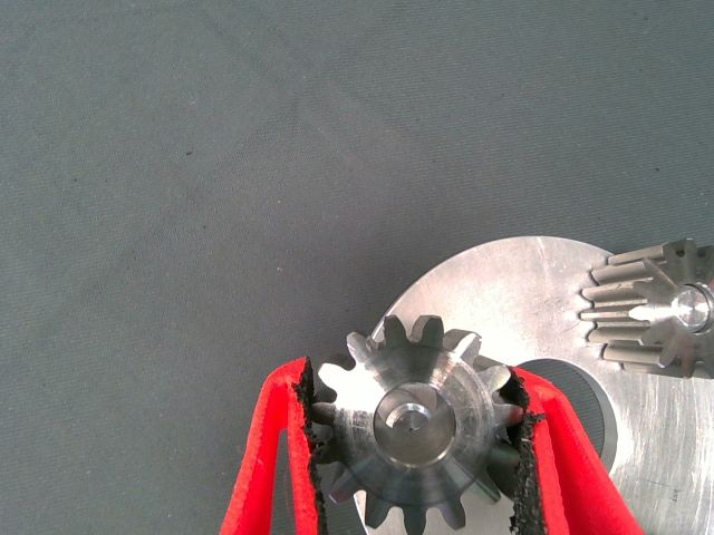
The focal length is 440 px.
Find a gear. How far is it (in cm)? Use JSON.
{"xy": [417, 415], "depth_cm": 8.3}
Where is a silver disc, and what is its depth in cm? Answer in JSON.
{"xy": [509, 290], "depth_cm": 14.9}
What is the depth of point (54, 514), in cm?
13.3
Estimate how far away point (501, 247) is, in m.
0.151
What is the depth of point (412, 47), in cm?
16.5
